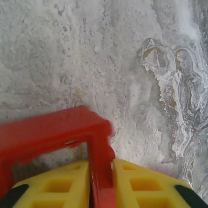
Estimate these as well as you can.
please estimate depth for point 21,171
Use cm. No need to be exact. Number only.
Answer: 10
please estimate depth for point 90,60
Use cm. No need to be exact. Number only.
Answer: 10
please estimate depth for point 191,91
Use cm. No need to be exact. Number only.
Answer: 14
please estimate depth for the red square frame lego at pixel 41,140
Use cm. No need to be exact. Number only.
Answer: 7
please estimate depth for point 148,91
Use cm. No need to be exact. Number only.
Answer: 12
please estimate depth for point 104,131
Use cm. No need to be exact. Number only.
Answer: 8
